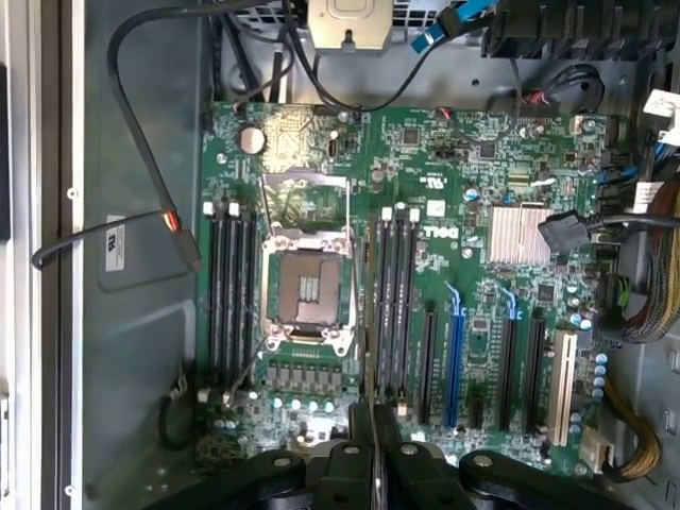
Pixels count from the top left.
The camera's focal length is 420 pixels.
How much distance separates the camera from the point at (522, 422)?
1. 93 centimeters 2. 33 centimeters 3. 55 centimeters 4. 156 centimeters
2
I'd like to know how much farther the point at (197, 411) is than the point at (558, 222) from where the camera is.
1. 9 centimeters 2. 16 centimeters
1
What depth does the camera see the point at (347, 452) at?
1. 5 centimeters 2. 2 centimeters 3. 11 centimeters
3
